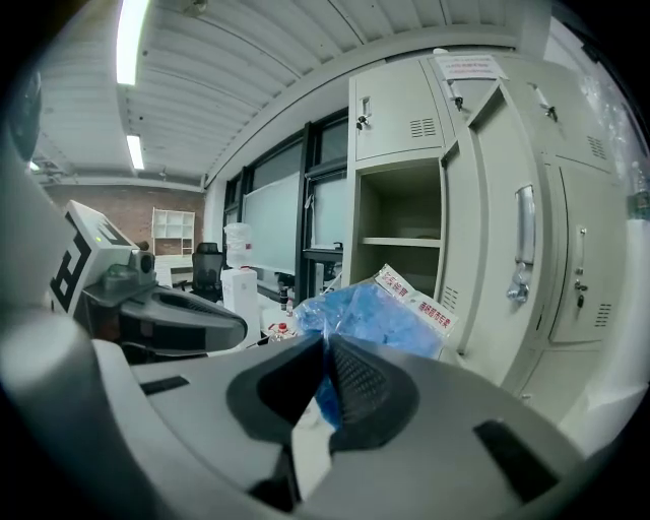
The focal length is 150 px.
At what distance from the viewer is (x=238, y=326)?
11.7cm

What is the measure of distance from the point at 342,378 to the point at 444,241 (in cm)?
36.4

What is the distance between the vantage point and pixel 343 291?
157 mm

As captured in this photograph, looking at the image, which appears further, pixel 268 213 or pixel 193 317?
pixel 268 213

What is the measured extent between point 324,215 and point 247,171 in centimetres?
222.9

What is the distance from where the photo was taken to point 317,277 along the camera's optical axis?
5.693 ft

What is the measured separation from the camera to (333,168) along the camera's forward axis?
130.0 cm

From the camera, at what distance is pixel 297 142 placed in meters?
1.747

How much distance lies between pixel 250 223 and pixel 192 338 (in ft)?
8.826

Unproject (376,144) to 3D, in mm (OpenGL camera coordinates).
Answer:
(147, 348, -390)

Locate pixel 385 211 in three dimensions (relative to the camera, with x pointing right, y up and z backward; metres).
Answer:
(0.309, 0.257, -0.775)

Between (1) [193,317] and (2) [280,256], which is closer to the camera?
(1) [193,317]

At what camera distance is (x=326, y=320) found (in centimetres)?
12.4

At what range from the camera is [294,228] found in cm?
172.4

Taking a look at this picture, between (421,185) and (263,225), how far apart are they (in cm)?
209.7

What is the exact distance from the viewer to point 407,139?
1.097ft

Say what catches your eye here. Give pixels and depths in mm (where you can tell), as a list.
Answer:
- blue plastic bag (379, 318)
- open locker (398, 218): 736 mm

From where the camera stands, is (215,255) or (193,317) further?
(215,255)
